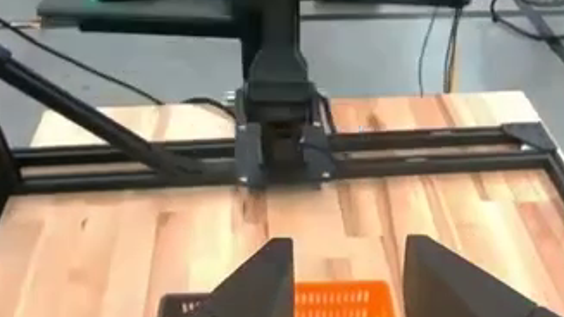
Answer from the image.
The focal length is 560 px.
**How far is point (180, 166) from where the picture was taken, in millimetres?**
730 millimetres

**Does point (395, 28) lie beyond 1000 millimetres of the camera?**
Yes

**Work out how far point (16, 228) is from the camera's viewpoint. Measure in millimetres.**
694 millimetres

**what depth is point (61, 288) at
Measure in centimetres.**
62.8 centimetres

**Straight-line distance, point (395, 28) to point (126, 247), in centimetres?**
231.7 centimetres

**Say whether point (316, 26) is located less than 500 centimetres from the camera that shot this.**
Yes

